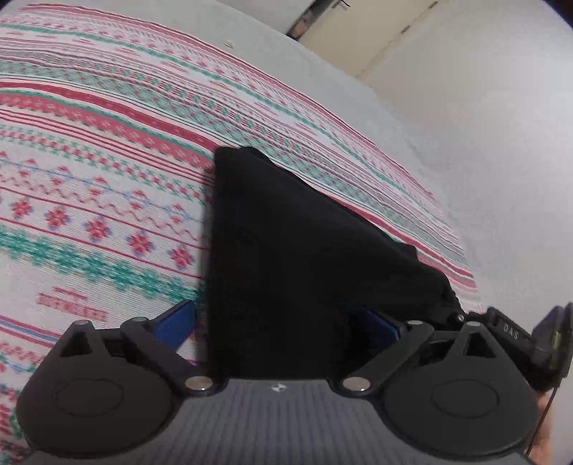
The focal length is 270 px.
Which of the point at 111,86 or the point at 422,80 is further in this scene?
the point at 422,80

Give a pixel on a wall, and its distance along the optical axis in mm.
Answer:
(484,107), 1154 mm

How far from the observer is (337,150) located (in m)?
0.40

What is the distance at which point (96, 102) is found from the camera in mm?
161

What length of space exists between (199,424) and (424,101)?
2.12 m

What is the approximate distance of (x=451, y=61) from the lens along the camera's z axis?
1320 millimetres

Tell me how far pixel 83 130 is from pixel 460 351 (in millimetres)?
255

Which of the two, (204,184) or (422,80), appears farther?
(422,80)

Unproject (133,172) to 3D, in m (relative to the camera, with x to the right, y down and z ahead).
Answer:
(-0.106, -0.053, 0.162)

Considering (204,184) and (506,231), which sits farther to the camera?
(506,231)

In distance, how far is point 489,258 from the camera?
3.627ft

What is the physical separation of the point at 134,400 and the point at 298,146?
326mm

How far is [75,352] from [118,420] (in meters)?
0.05

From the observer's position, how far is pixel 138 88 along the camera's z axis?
19.8cm

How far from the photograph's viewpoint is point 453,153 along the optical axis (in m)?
1.34

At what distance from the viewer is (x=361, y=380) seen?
0.06m

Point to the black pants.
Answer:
(287, 250)

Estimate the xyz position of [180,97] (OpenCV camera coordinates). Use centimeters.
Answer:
(-10.7, -15.5, 23.0)

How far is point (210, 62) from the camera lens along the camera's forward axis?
31.5 centimetres
